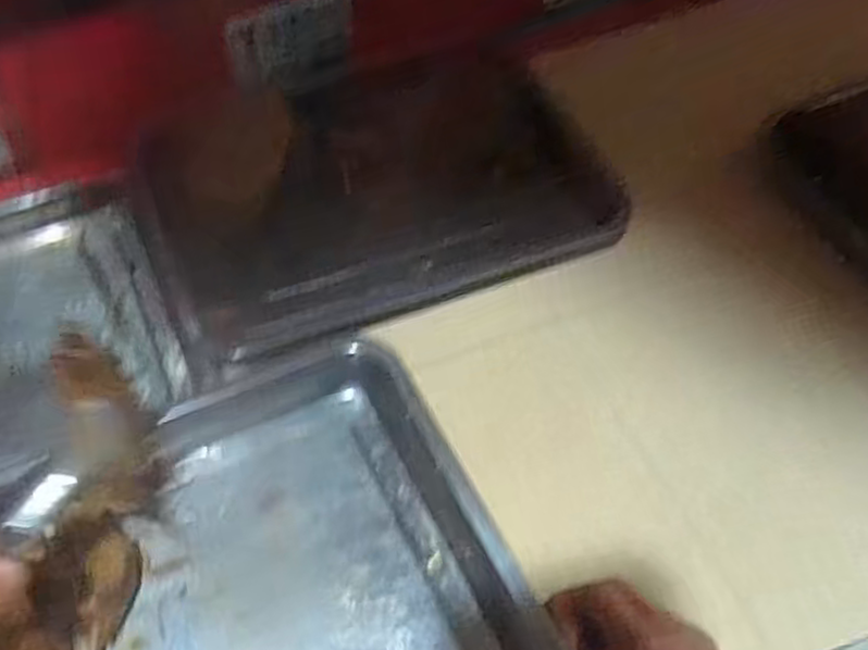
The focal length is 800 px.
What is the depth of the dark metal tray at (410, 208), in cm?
70.4
